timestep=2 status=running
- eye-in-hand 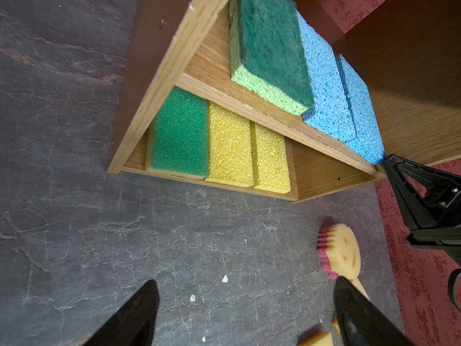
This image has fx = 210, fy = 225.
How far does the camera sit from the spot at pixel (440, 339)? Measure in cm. 52.6 cm
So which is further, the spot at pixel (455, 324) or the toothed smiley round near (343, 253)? the spot at pixel (455, 324)
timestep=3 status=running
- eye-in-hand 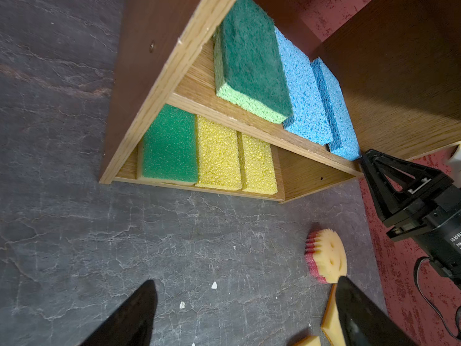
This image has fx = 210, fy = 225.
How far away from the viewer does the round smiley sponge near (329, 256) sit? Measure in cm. 42.2 cm
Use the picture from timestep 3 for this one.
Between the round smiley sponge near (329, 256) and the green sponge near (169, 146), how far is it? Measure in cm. 36.9 cm
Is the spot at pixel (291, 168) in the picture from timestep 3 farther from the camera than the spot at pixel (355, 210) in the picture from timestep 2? no
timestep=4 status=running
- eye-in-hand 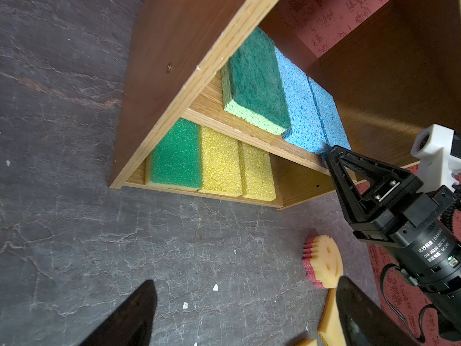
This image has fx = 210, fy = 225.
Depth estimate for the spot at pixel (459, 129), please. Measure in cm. 23.8 cm
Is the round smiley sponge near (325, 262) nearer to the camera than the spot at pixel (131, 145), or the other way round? the spot at pixel (131, 145)
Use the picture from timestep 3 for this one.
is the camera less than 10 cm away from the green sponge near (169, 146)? no
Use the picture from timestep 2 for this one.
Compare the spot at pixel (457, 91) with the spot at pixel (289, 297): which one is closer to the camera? the spot at pixel (457, 91)
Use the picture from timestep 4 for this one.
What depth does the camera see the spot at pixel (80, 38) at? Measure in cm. 30.8 cm
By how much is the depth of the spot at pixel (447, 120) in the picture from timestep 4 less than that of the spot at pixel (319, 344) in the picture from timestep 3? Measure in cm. 10.8 cm
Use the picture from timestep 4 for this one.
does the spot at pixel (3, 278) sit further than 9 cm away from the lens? yes
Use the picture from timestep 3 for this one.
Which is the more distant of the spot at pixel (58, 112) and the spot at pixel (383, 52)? the spot at pixel (383, 52)
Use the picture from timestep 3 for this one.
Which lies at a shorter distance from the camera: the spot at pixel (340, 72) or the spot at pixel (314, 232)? the spot at pixel (340, 72)
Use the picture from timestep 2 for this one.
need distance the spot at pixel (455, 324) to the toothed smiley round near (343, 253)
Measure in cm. 43.6 cm
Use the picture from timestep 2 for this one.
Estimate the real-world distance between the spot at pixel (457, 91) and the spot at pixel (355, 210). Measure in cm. 39.8 cm
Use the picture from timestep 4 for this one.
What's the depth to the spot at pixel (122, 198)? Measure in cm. 27.1 cm
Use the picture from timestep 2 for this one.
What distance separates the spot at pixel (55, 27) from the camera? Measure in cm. 25.5 cm
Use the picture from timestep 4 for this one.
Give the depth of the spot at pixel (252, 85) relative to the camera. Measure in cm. 18.0 cm
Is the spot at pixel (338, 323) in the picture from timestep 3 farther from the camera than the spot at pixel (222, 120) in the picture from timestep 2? yes
